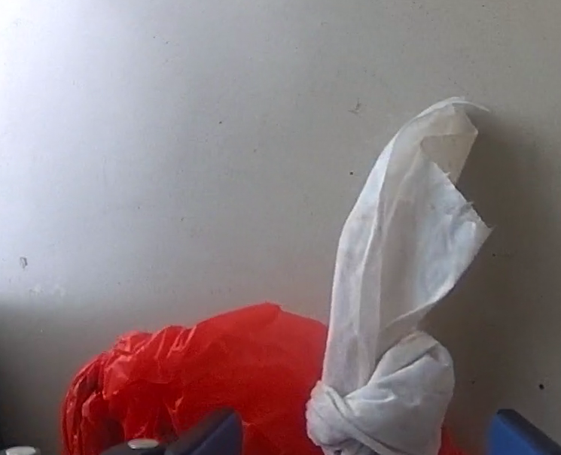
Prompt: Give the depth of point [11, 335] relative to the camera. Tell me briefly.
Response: I'd say 28.6 centimetres.

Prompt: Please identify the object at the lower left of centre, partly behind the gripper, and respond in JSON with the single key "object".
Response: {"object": "crumpled red plastic bag"}

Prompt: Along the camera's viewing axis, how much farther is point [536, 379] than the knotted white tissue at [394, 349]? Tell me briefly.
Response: Around 4.7 centimetres, I think.

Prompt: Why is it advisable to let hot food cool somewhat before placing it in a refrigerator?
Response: Very hot food can warm the interior of the refrigerator and the other items stored in it.

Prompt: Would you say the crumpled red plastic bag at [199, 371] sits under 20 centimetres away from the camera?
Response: Yes

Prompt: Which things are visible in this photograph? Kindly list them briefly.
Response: Red plastic bag, knotted white material, pale surface, gripper parts

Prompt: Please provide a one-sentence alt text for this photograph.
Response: A knotted strip of white material stands upright beside crumpled red plastic against a plain pale surface.

